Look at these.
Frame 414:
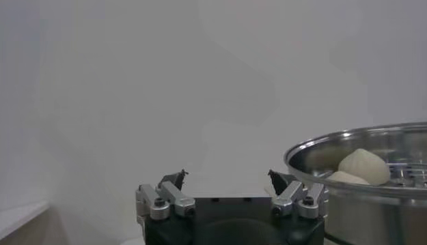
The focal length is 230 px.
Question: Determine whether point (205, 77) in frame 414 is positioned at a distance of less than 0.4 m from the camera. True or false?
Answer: False.

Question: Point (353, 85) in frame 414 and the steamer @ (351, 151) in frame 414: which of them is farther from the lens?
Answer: Point (353, 85) in frame 414.

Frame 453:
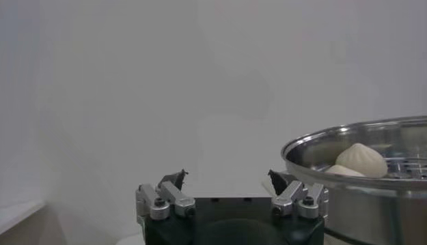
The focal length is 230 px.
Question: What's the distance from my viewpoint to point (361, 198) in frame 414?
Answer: 0.214 m.

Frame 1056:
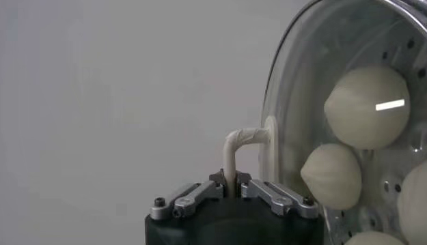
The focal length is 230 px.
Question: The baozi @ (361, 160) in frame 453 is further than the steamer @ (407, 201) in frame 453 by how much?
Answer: 0.168 m.

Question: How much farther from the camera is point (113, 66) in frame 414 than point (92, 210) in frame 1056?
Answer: 0.084 m.

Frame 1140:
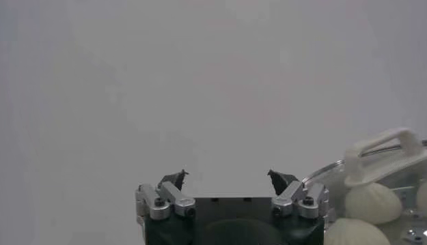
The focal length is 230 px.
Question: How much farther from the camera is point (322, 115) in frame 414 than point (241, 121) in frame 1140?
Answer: 0.124 m.

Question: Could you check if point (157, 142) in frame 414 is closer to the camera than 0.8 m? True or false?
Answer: True.

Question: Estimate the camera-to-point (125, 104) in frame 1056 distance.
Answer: 0.567 m.

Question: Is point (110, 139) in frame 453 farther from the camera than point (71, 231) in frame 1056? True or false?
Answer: True.

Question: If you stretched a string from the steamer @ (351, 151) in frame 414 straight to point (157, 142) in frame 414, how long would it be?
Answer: 0.478 m.

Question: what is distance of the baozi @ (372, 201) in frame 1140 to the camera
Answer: 0.326 m.

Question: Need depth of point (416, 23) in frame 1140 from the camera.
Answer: 0.571 m.

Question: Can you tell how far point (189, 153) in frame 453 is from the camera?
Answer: 0.656 m.

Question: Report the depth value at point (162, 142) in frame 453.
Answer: 0.645 m.

